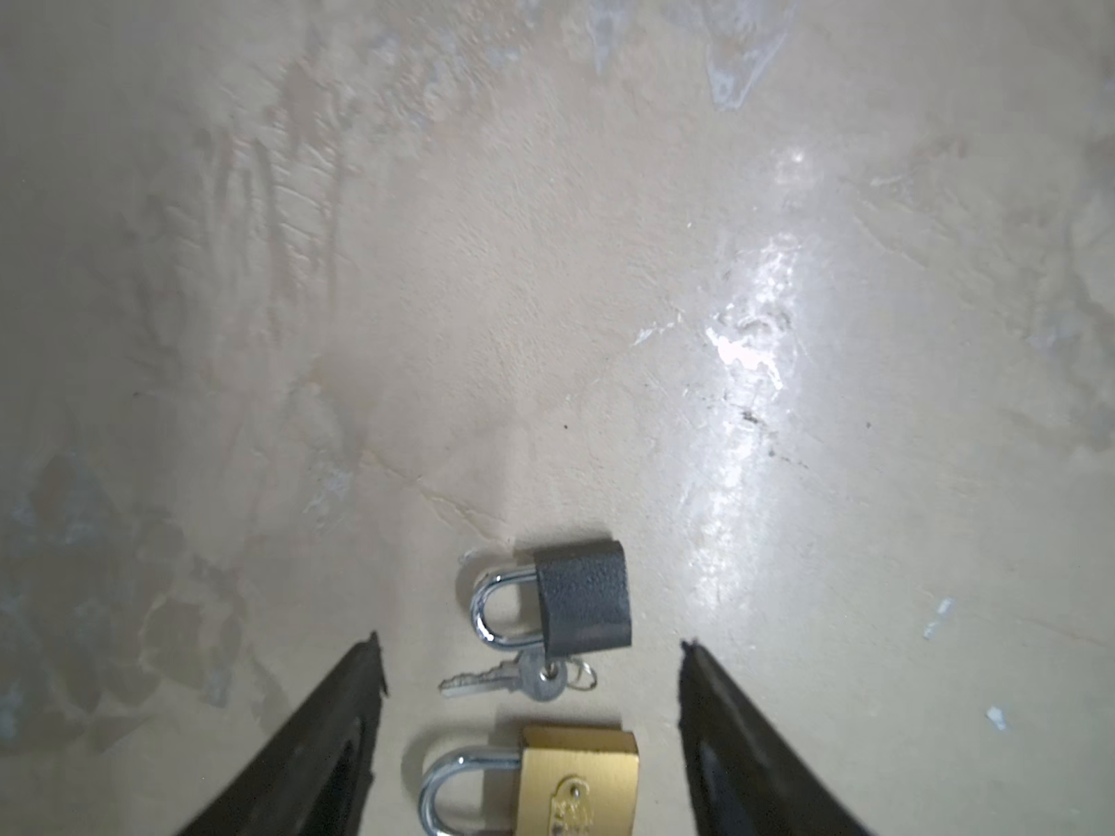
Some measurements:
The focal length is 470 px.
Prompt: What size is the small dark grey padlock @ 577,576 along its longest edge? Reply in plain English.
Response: It's 0.051 m long.

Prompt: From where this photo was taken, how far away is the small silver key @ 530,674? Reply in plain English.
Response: Its depth is about 0.161 m.

